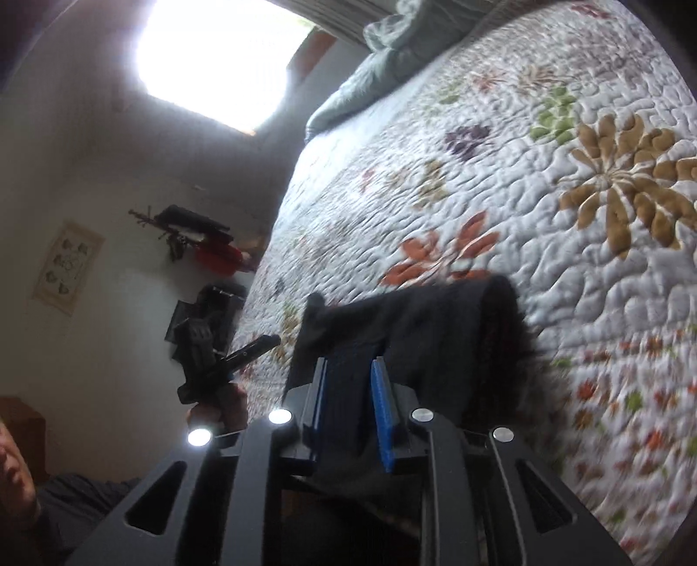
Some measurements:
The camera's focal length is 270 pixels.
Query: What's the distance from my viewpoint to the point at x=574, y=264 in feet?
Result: 0.4
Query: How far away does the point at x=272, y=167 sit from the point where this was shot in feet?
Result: 7.9
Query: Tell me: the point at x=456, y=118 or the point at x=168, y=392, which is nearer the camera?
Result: point at x=456, y=118
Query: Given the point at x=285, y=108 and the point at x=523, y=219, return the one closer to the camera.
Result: point at x=523, y=219
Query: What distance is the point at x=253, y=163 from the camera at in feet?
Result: 7.8
